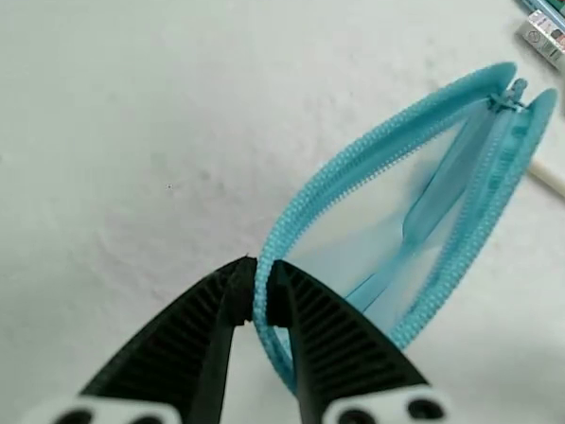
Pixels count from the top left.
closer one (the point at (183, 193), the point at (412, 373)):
the point at (412, 373)
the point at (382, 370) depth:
8.4 cm
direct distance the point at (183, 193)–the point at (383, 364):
25.8 cm
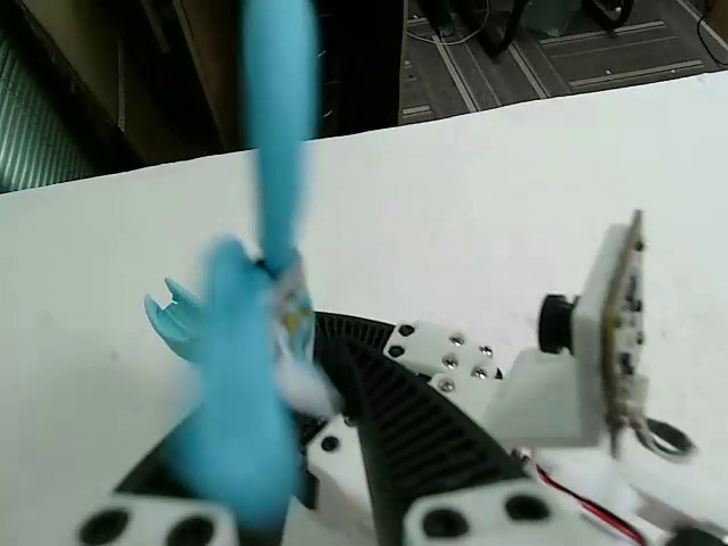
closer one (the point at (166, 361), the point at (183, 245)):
the point at (166, 361)
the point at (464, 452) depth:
8.6 cm
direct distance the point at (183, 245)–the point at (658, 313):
47.1 cm
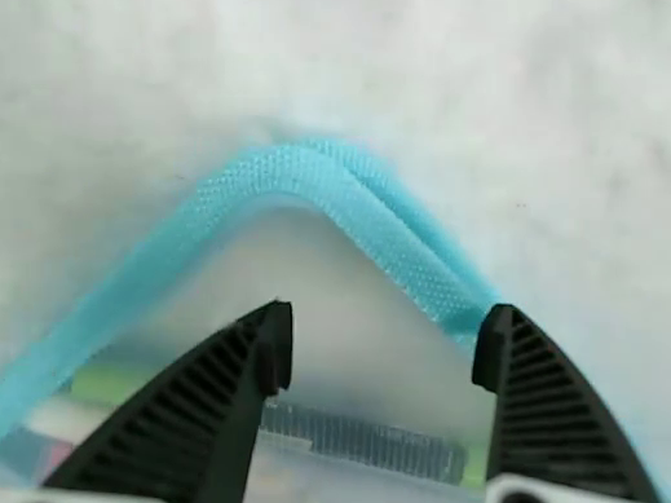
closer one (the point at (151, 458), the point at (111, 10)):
the point at (151, 458)
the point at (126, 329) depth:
16.4 cm
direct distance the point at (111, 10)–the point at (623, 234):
13.5 cm
